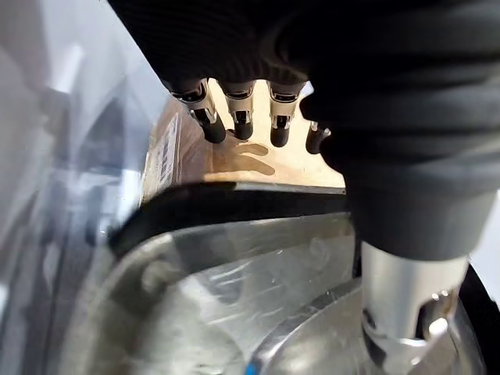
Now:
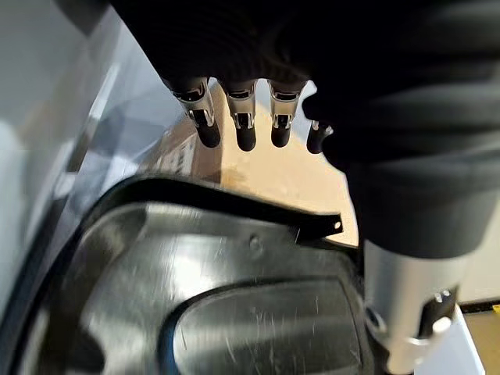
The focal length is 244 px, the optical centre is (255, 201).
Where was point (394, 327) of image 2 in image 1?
on the gripper
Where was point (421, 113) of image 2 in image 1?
on the gripper
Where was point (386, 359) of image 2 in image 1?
on the gripper
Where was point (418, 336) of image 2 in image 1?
on the gripper
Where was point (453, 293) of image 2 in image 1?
on the gripper
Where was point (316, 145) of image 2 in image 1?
on the gripper
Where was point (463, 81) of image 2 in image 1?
on the gripper
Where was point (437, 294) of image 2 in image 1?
on the gripper
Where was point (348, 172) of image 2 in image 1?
on the gripper
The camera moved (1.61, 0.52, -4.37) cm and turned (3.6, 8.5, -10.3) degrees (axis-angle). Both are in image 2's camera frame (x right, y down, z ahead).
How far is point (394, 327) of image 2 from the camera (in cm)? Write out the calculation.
In image 1: it moves with the camera, so can't triangulate
Depth by eye ~ 6.9 cm
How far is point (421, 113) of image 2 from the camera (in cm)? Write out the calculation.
In image 1: it moves with the camera, so can't triangulate
Depth by eye ~ 4.6 cm
